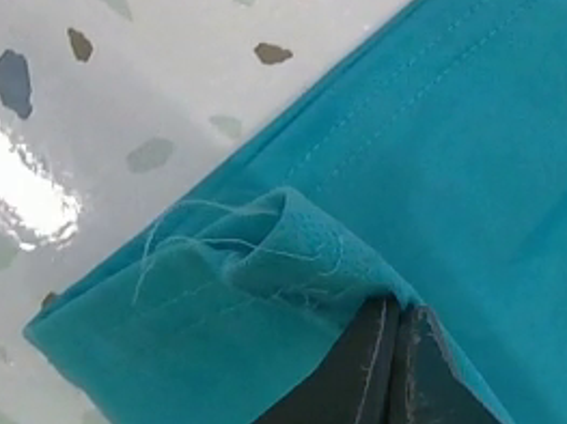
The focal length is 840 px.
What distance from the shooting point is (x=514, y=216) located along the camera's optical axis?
0.21 metres

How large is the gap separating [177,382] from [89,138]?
62 millimetres

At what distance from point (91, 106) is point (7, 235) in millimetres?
37

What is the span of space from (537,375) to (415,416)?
0.14m

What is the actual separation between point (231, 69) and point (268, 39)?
12mm

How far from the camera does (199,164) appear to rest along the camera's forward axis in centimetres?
21.3

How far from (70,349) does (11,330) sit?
0.048ft

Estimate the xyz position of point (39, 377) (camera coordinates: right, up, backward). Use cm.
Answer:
(-5.8, -4.0, -22.0)

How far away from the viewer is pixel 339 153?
21.3 centimetres

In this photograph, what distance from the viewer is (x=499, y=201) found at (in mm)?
214

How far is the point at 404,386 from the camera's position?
102mm

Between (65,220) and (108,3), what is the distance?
0.05m

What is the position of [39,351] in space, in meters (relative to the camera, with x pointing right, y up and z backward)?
(-0.057, -0.034, -0.219)

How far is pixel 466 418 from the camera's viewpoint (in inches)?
3.59

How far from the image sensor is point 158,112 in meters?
0.21

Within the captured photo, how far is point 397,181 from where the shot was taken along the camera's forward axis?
0.701 ft

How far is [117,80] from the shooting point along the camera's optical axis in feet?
0.69

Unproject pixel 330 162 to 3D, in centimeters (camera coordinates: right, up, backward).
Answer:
(1.2, 1.3, -21.3)
